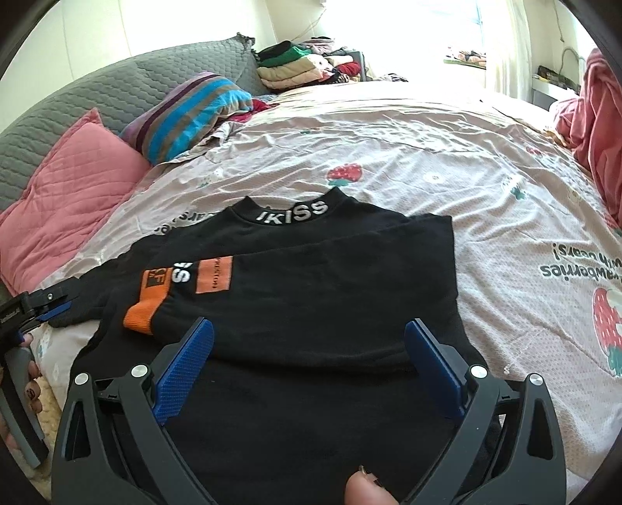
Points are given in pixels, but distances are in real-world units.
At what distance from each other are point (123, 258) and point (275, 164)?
333 millimetres

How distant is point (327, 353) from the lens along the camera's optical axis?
0.555ft

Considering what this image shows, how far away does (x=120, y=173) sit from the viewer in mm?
572

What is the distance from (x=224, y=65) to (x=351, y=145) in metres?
1.380

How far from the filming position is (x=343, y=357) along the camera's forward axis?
16.1 centimetres

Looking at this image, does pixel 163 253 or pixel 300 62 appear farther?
pixel 300 62

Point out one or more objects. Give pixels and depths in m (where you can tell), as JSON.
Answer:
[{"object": "bedsheet", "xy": [575, 255]}, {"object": "folded sleeve", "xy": [183, 272], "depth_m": 0.252}]

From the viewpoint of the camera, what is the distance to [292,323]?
195 mm

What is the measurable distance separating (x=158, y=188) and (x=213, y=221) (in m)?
0.353

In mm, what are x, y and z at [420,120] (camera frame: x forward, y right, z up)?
(499, 288, 351)

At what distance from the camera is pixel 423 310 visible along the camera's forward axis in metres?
0.174

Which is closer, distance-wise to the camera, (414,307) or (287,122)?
(414,307)

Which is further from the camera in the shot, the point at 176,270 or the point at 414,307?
the point at 176,270

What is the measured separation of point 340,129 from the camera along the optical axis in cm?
50.9

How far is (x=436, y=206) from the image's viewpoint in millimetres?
280

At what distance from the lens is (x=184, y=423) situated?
5.11 inches

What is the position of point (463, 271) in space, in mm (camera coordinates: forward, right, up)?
(203, 155, -17)

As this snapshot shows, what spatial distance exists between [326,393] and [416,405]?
2.49 inches
